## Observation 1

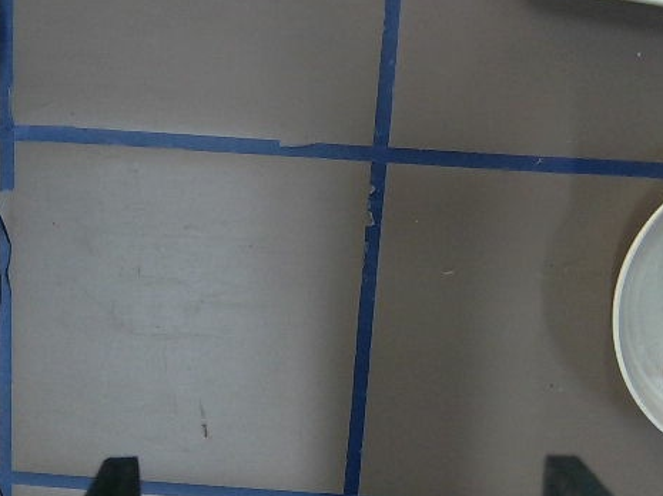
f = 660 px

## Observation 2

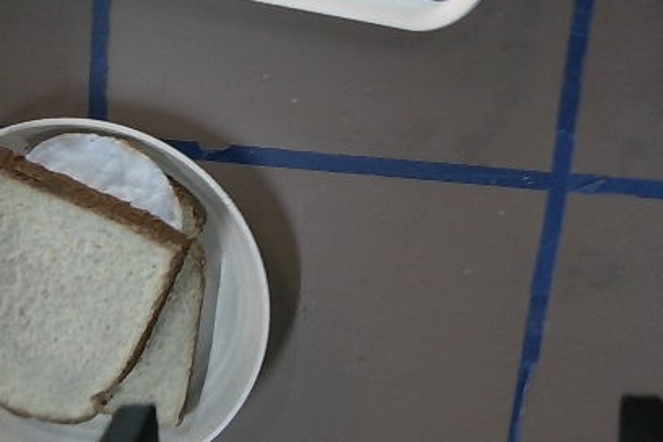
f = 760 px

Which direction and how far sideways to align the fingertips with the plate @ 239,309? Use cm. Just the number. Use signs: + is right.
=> -6.0
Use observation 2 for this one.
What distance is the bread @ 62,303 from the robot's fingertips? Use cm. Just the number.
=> 26.1
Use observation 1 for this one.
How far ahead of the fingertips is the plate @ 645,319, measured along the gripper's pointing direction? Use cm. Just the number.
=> 26.5
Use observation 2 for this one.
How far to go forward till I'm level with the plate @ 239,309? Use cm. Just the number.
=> 24.2
